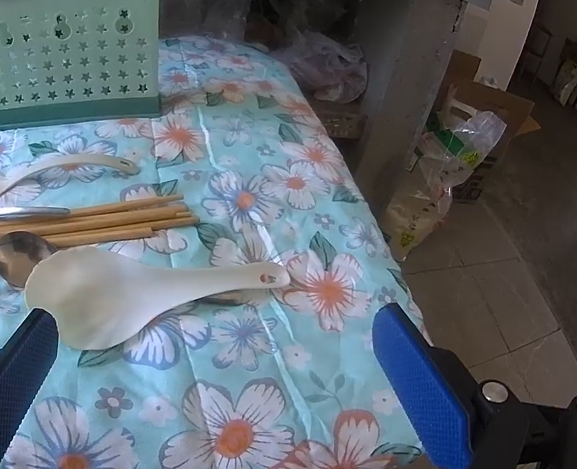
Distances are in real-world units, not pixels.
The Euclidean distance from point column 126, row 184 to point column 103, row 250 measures 73 millimetres.
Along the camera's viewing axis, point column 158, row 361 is 194 millimetres out.
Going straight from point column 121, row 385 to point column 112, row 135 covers 225 millimetres.
